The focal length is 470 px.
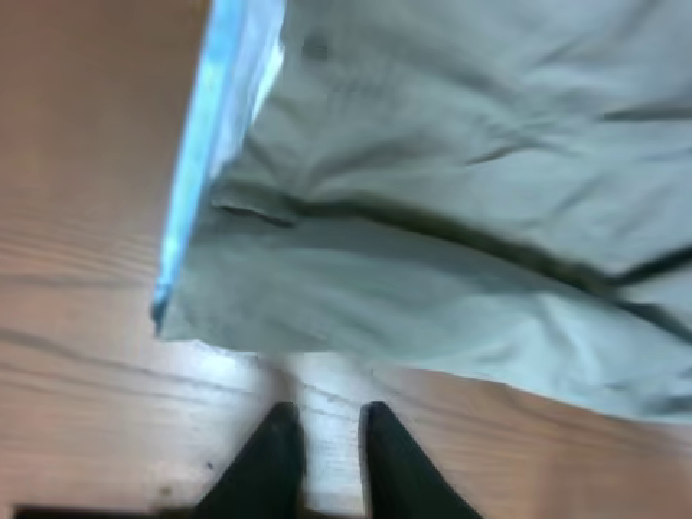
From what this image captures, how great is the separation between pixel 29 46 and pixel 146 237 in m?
0.128

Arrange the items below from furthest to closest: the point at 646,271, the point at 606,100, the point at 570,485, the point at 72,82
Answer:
the point at 570,485, the point at 646,271, the point at 606,100, the point at 72,82

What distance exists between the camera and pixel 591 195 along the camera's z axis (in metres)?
0.338

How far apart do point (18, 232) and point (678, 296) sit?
0.479 metres

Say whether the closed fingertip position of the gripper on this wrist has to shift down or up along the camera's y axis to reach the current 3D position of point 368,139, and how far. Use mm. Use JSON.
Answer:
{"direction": "up", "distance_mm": 111}

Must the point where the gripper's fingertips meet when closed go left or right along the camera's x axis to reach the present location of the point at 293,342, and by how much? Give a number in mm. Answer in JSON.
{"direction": "left", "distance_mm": 30}

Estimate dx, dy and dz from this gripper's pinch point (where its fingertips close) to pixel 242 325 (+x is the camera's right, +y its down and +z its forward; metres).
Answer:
(-0.063, 0.009, 0.208)

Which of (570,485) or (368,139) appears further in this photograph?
(570,485)

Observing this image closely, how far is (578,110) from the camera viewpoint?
1.048 feet

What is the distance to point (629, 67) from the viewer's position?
1.037 ft

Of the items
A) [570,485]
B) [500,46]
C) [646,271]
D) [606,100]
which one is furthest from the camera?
[570,485]

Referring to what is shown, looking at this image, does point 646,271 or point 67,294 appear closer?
point 67,294

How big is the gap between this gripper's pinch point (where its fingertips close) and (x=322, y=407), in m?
0.282

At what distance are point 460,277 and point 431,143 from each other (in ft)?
0.294

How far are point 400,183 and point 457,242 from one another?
0.196 feet

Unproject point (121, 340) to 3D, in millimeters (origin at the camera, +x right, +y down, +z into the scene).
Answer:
(-159, 58, 325)

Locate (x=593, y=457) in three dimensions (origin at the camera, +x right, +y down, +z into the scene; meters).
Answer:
(0.219, 0.176, 0.420)

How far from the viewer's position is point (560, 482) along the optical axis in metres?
0.423

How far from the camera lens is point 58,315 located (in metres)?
0.313

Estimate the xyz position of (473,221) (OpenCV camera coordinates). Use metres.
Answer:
(0.089, -0.027, 0.330)

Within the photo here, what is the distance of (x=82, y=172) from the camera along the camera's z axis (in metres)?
0.288

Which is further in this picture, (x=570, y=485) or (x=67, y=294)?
(x=570, y=485)

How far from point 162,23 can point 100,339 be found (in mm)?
212

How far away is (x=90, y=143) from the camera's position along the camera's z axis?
0.283m

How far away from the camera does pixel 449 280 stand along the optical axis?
0.299 metres

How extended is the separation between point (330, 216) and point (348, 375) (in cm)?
12.7

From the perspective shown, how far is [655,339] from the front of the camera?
0.368 m
